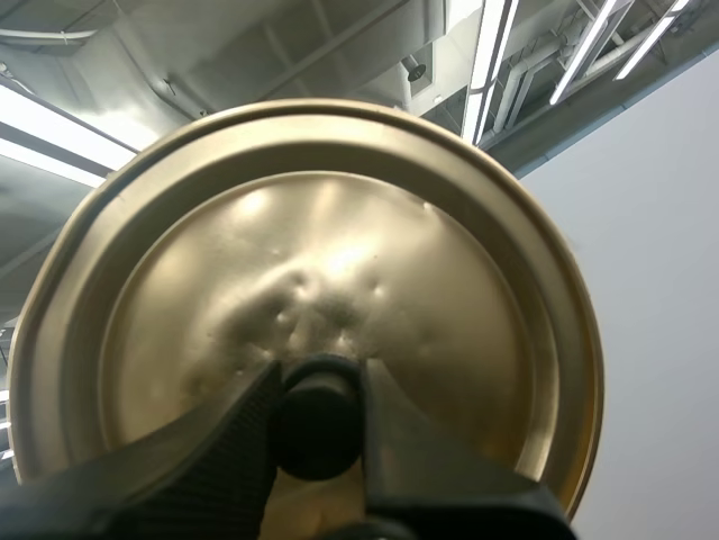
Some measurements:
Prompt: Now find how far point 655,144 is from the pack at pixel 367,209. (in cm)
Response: No pack in view, so I can't say.

Prompt: What's the depth to the knob? (in cm)
Response: 10.8 cm

